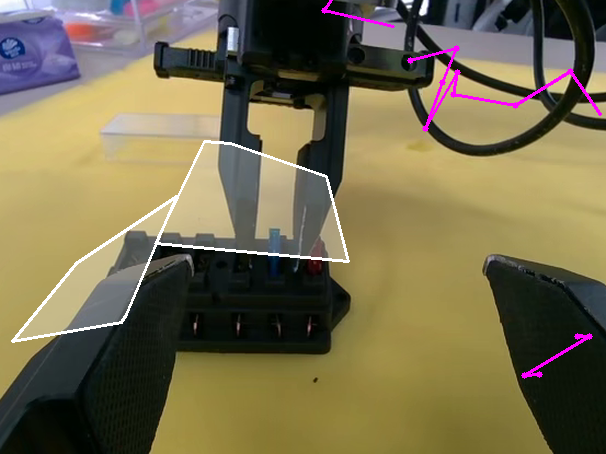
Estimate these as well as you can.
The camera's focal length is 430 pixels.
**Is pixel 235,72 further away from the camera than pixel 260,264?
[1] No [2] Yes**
[1] No

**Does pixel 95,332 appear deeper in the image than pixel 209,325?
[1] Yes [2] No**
[2] No

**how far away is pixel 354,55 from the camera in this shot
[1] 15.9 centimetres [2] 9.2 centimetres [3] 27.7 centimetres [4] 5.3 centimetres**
[1] 15.9 centimetres

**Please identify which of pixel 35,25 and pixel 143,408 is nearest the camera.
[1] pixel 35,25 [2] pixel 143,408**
[2] pixel 143,408

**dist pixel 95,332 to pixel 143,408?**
1.8 centimetres

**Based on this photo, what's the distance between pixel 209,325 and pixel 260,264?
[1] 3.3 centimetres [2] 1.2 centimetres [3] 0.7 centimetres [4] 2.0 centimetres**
[1] 3.3 centimetres

